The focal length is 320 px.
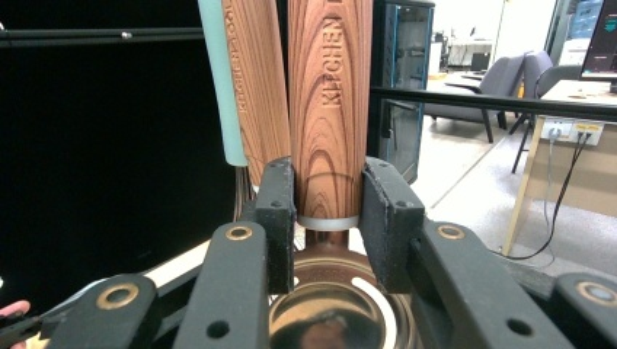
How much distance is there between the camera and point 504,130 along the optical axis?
317.8 centimetres

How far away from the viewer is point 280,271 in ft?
0.261

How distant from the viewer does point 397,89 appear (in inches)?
45.25

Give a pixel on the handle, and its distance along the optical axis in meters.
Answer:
(329, 109), 0.093 meters

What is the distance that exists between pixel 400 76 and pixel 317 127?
179.3cm

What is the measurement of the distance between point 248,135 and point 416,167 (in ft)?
7.486

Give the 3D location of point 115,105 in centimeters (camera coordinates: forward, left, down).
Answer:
(101.7, 62.0, -22.7)

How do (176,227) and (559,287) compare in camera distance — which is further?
(176,227)

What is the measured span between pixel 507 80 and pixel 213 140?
279.2 cm

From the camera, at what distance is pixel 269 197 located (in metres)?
0.081

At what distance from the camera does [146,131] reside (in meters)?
1.113

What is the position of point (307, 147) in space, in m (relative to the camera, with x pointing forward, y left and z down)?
(0.098, 0.000, -0.009)

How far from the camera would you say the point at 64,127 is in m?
0.939

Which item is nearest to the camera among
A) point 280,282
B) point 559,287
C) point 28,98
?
point 559,287

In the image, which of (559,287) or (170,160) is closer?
(559,287)

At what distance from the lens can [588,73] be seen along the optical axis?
1293 millimetres

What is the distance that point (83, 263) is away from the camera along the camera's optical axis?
109.6 cm

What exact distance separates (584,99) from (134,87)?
1561 mm
